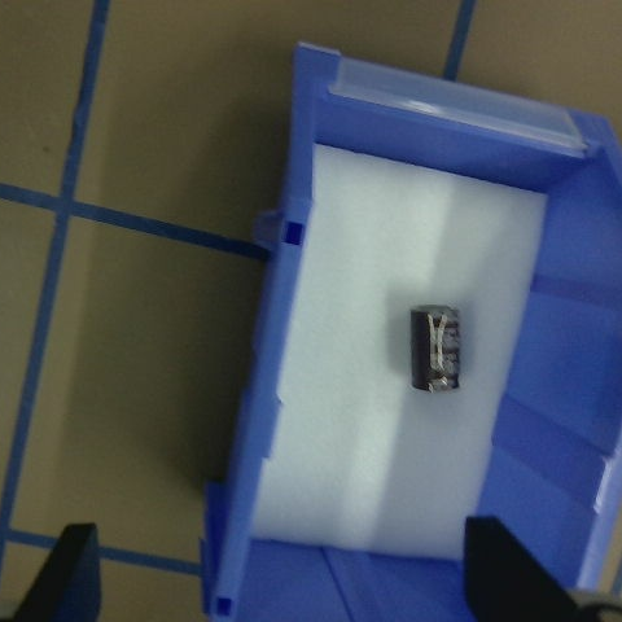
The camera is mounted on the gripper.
Reaching the capacitor means the fingers travel 12.5 centimeters to the right, 2.7 centimeters up and 25.0 centimeters forward.
